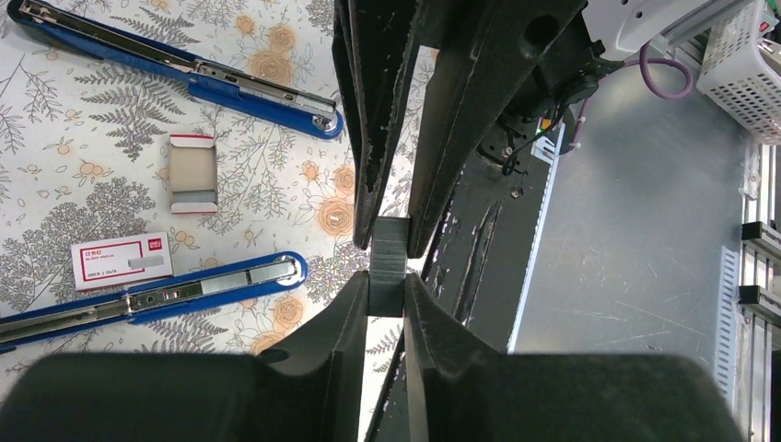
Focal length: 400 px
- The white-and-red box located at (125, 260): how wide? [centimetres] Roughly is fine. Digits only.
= 4
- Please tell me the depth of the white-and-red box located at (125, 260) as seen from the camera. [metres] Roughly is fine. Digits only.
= 0.33
